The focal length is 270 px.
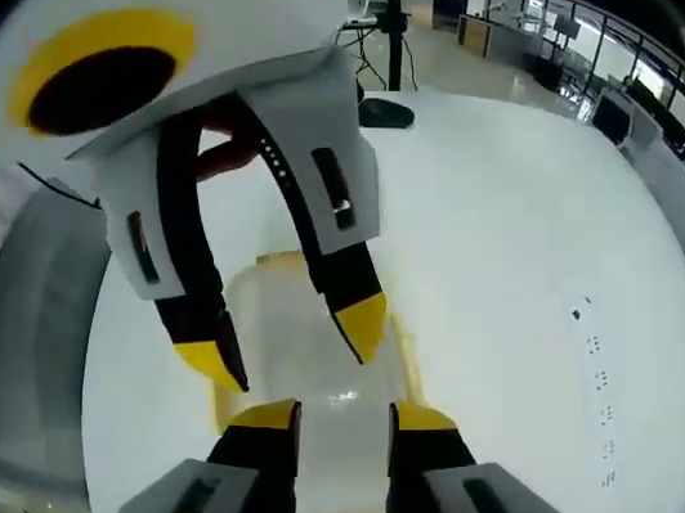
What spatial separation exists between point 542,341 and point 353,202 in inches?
9.28

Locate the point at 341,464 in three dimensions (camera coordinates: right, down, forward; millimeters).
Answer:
(0, 157, 161)

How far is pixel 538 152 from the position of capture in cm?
35.2

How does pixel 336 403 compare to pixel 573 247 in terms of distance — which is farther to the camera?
pixel 573 247

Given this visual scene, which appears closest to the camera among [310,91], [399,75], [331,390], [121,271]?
[310,91]

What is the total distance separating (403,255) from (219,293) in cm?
18.9

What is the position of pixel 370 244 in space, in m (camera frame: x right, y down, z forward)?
(0.027, -0.011, 0.267)

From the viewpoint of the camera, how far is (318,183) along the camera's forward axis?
8.0cm

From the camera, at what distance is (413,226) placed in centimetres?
27.6

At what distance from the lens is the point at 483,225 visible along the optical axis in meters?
0.271

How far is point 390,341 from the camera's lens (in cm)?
21.3

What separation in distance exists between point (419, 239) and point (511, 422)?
0.643 feet

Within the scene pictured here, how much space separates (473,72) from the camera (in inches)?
93.40

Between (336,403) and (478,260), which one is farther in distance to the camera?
(478,260)

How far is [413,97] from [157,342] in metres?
0.570

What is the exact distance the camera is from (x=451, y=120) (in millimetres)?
400

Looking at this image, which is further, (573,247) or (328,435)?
(573,247)

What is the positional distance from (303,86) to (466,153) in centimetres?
35.4

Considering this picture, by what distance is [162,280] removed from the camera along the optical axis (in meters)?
0.083

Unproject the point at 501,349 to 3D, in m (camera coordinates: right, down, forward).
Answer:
(0.140, 0.079, 0.198)

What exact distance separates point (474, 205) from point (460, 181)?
41mm

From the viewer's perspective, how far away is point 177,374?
204 millimetres

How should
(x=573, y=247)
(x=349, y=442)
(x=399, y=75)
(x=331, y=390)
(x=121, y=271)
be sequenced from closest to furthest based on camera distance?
(x=349, y=442)
(x=331, y=390)
(x=573, y=247)
(x=121, y=271)
(x=399, y=75)
